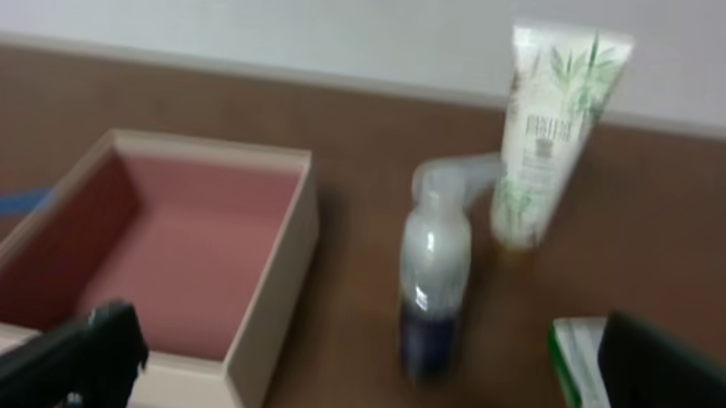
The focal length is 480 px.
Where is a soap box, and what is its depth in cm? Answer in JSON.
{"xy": [173, 229], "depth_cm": 45.4}
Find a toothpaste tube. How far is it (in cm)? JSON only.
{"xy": [572, 59], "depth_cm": 31.4}
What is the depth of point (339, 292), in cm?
40.3
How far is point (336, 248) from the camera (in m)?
0.439
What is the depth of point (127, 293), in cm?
40.0
